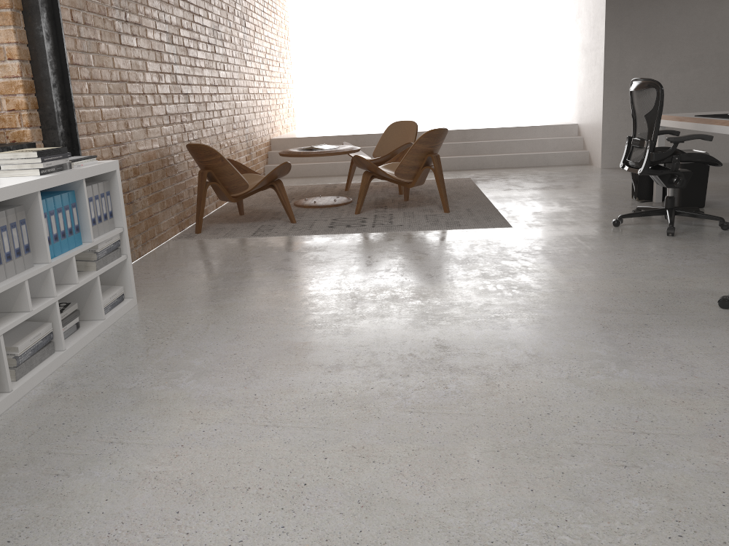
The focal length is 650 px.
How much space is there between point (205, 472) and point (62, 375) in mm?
1090

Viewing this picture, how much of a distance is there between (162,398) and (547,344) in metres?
1.56

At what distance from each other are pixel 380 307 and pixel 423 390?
0.97 meters

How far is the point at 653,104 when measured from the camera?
443 cm

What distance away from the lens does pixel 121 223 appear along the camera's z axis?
3.42 m

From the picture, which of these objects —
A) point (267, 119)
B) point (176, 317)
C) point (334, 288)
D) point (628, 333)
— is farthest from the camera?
point (267, 119)

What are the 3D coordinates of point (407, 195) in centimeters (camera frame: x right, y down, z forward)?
(43, -78, 643)

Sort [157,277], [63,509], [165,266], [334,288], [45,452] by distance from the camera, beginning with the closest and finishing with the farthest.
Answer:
[63,509], [45,452], [334,288], [157,277], [165,266]

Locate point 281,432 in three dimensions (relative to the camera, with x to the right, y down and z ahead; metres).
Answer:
(-0.27, 0.52, 2.15)

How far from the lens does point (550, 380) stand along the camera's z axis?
242 cm

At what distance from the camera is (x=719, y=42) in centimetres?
769

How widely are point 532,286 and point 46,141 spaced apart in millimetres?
2724

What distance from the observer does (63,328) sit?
2.95m

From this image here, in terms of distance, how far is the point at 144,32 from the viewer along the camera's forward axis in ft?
15.7

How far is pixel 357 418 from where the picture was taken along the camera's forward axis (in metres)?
2.22

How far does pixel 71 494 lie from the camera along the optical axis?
1.87 meters

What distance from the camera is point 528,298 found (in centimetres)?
335

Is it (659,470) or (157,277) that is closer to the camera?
(659,470)

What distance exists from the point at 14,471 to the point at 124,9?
3.50 meters

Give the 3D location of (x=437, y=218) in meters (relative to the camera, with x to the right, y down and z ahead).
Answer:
(0.62, -0.47, 5.53)

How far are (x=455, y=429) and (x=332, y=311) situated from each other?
130 cm

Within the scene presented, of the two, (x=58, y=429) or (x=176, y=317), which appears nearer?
(x=58, y=429)
